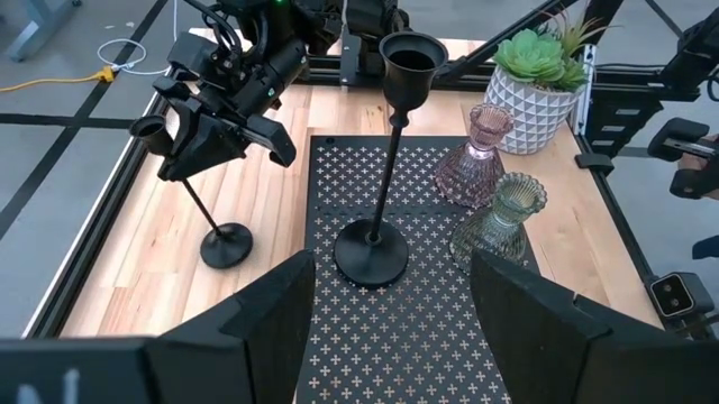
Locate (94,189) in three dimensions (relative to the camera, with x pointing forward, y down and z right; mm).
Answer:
(1569, -73, -1165)

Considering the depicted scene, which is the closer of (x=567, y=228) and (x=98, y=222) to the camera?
(x=98, y=222)

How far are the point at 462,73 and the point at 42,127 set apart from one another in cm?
208.1

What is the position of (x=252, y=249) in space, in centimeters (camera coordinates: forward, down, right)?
(48.6, 5.9, -14.7)

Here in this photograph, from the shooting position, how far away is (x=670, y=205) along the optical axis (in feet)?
5.43

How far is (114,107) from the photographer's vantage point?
1.89m

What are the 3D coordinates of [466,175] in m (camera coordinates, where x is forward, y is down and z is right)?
(0.359, -0.030, 0.103)

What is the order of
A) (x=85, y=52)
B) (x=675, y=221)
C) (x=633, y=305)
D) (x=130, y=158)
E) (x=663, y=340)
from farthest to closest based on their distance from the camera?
(x=85, y=52), (x=675, y=221), (x=130, y=158), (x=633, y=305), (x=663, y=340)

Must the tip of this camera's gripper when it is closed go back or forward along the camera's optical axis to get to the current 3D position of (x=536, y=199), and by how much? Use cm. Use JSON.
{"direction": "forward", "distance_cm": 16.7}

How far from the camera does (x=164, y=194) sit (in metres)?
0.53

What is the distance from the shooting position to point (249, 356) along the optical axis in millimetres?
60

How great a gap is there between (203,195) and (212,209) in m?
0.03

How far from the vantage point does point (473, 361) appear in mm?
286

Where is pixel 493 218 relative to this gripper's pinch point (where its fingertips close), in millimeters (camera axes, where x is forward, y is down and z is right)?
(186, -9, 97)

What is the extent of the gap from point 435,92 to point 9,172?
1.93 m

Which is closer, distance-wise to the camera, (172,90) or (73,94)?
(172,90)

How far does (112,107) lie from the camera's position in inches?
74.49

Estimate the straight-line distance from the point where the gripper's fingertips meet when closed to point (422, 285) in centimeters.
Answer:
22.3

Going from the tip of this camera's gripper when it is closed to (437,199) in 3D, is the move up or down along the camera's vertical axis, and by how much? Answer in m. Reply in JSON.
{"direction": "up", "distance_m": 0.026}

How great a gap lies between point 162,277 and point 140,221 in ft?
0.33

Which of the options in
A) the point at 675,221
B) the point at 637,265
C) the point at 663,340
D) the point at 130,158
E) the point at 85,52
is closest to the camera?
the point at 663,340

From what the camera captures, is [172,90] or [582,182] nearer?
[172,90]

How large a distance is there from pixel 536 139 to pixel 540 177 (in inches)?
2.45

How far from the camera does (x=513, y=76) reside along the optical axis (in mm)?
526

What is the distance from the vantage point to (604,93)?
2.339 feet

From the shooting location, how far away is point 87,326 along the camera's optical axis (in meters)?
0.42

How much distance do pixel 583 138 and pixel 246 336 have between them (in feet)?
2.40
